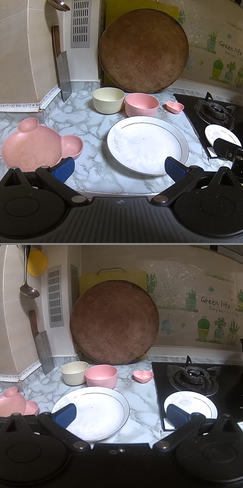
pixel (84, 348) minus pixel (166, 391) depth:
173 mm
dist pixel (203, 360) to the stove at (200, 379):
336 mm
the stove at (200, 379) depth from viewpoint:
420 mm
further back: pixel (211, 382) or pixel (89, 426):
pixel (211, 382)
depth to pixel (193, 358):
703 mm
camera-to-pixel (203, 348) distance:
688 mm
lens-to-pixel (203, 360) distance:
684 mm
